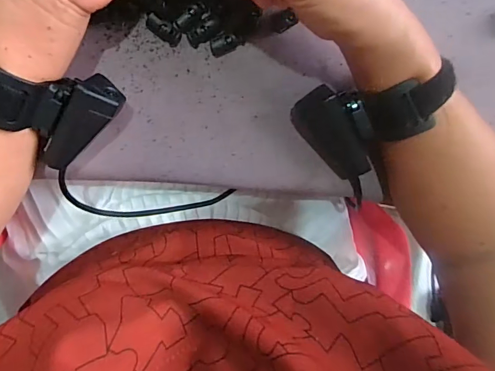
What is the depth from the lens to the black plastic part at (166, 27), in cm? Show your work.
Edge pixels: (146, 17), (180, 40)
True size across the view ≈ 3.2 cm
Apparent size = √((180 − 146)² + (40 − 17)²) = 41 px
Focal length ≈ 420 px
Depth = focal length × true size / apparent size = 420 × 3.2 / 41 = 32.8 cm
